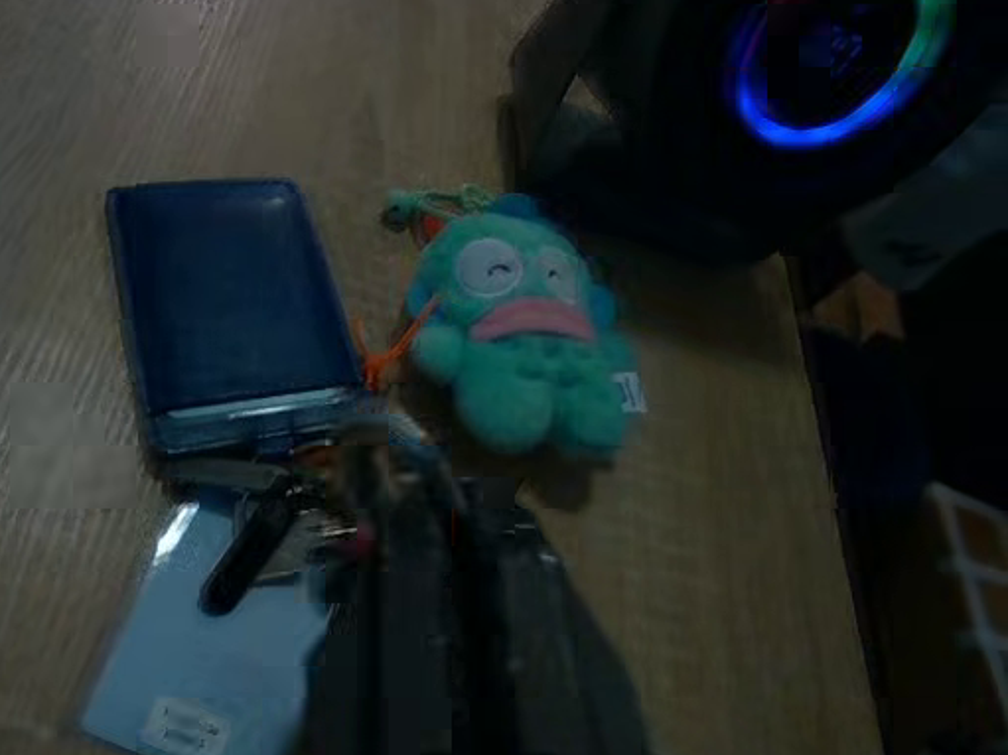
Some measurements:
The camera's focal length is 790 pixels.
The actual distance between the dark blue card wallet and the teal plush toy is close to nine centimetres.
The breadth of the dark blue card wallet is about seven centimetres.
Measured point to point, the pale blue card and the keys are four centimetres apart.
